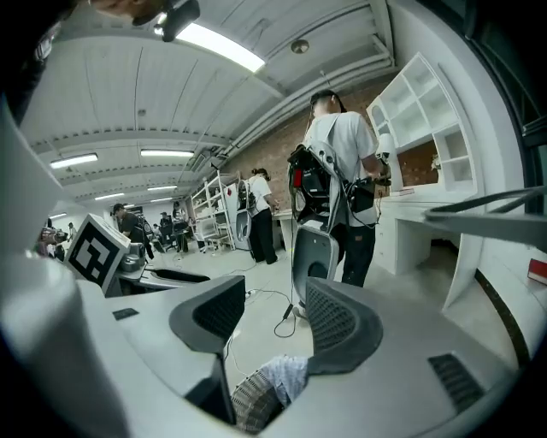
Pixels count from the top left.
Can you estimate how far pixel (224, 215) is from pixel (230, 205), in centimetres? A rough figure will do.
Just about 65 cm.
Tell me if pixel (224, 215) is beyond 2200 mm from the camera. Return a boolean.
true
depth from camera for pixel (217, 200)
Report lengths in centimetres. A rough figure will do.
Estimated at 362 cm.
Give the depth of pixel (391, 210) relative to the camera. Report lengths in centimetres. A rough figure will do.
Estimated at 95 cm.
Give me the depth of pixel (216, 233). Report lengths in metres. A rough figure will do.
3.51 m from the camera.
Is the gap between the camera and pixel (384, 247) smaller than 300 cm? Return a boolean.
true
